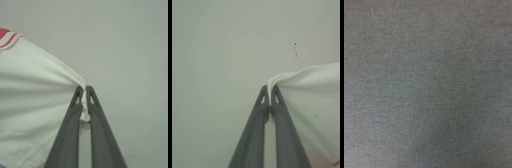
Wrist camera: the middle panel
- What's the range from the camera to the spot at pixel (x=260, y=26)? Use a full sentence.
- The distance from the camera to the spot at pixel (x=260, y=26) comes out to 37.0cm.
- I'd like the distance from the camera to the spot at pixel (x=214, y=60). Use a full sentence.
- From the lens, the spot at pixel (x=214, y=60) is about 41.0cm away.
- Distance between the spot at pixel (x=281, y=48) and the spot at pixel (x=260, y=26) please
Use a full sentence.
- The segment joining the spot at pixel (x=281, y=48) and the spot at pixel (x=260, y=26) has a length of 10.1cm.
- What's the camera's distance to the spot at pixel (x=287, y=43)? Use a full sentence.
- From where the picture was taken, the spot at pixel (x=287, y=43) is about 38.0cm away.
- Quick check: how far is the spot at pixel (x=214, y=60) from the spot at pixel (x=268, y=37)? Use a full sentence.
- Between the spot at pixel (x=214, y=60) and the spot at pixel (x=268, y=37), the distance is 20.0cm.
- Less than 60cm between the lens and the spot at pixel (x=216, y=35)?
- Yes.
